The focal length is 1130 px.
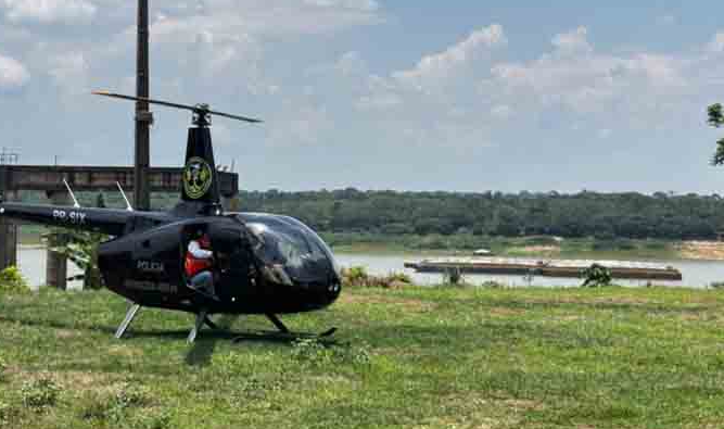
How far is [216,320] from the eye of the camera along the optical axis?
21700mm

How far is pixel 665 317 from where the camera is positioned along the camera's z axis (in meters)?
23.9

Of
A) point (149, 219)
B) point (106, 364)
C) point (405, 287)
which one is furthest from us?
point (405, 287)

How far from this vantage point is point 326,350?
1751 cm

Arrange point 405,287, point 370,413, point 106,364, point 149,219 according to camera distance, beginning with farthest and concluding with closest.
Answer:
point 405,287, point 149,219, point 106,364, point 370,413

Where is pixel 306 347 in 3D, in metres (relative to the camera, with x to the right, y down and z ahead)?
(-0.86, 2.05, 17.59)

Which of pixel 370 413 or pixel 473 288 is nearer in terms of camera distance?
pixel 370 413

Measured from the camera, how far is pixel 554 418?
527 inches

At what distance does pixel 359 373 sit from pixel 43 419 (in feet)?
16.3

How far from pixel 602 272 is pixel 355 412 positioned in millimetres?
28424

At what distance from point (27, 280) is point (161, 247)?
48.5 feet

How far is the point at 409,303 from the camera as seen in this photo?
85.4 ft

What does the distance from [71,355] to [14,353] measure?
2.95 ft

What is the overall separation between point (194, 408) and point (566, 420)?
4391mm

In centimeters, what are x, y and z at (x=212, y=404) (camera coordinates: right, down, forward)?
(-184, 233, 1388)

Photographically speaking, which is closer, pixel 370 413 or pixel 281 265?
pixel 370 413

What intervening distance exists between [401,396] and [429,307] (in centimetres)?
1069

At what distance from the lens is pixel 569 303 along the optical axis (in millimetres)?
27032

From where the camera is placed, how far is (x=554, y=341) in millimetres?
19548

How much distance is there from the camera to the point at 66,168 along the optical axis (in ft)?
122

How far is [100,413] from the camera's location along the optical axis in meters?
13.1

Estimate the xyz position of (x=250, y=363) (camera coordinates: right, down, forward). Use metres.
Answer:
(-1.65, 2.20, 16.74)

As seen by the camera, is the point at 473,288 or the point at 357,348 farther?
the point at 473,288
